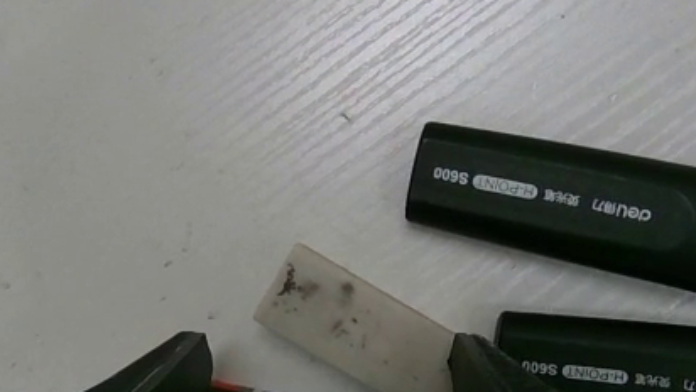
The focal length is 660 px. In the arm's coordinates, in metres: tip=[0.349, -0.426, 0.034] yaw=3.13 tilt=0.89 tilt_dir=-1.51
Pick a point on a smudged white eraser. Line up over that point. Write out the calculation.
Smudged white eraser: at (358, 331)
Going straight down, the gripper lands at: (331, 344)
Error right in the picture: about 0.006 m
Error up in the picture: about 0.003 m
Picture right, in the arm's axes = (cos(yaw), sin(yaw)) = (cos(3.13), sin(3.13)) = (-1.000, 0.012)
Picture up, in the arm's axes = (-sin(yaw), cos(yaw)) = (-0.012, -1.000)
Move = error right * picture right + error up * picture up = 0.006 * (-1.000, 0.012) + 0.003 * (-0.012, -1.000) = (-0.006, -0.003) m
Goal = tip + move = (0.349, -0.426) + (-0.006, -0.003) = (0.343, -0.429) m
Length of the move = sqrt((-0.006)^2 + (-0.003)^2) = 0.007 m
Already lined up (within 0.02 m)? 0.007 < 0.02, so yes
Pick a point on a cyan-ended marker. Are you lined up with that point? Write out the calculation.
Cyan-ended marker: at (671, 382)
Going straight down, the gripper lands at: (331, 344)
Error right in the picture: about 0.075 m
Error up in the picture: about -0.008 m
Picture right, in the arm's axes = (cos(yaw), sin(yaw)) = (cos(3.13), sin(3.13)) = (-1.000, 0.012)
Picture up, in the arm's axes = (-sin(yaw), cos(yaw)) = (-0.012, -1.000)
Move = error right * picture right + error up * picture up = 0.075 * (-1.000, 0.012) + (-0.008) * (-0.012, -1.000) = (-0.075, 0.009) m
Goal = tip + move = (0.349, -0.426) + (-0.075, 0.009) = (0.274, -0.417) m
Length of the move = sqrt((-0.075)^2 + 0.009^2) = 0.076 m
Lined up (within 0.02 m)? 0.076 >= 0.02, so no
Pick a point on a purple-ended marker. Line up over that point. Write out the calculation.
Purple-ended marker: at (603, 207)
Going straight down, the gripper lands at: (331, 344)
Error right in the picture: about 0.061 m
Error up in the picture: about 0.031 m
Picture right, in the arm's axes = (cos(yaw), sin(yaw)) = (cos(3.13), sin(3.13)) = (-1.000, 0.012)
Picture up, in the arm's axes = (-sin(yaw), cos(yaw)) = (-0.012, -1.000)
Move = error right * picture right + error up * picture up = 0.061 * (-1.000, 0.012) + 0.031 * (-0.012, -1.000) = (-0.061, -0.030) m
Goal = tip + move = (0.349, -0.426) + (-0.061, -0.030) = (0.288, -0.456) m
Length of the move = sqrt((-0.061)^2 + (-0.030)^2) = 0.068 m
Already lined up (within 0.02 m)? 0.068 >= 0.02, so no
